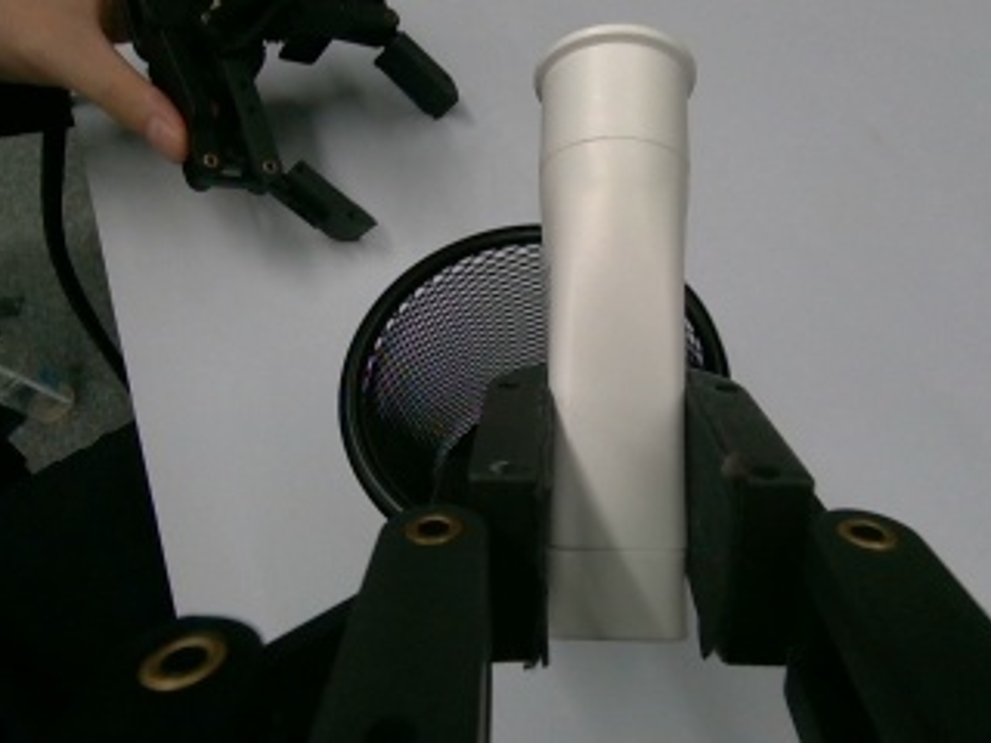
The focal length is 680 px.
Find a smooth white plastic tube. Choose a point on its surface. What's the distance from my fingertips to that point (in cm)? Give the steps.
Where the fingertips would meet: at (597, 410), depth ≈ 11.2 cm
Smooth white plastic tube: at (611, 311), depth ≈ 9.2 cm
Ahead = object depth - fingertip depth = 9.2 - 11.2 = -2.0 cm
Right of the fingertips ≈ 0.0 cm
Down from the fingertips ≈ -1.5 cm
Total distance = √(ahead² + right² + down²) = √((-2.0)² + 0.0² + (-1.5)²) = 2.5 cm
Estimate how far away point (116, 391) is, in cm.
104.7
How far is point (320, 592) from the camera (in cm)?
23.2
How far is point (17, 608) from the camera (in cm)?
30.3
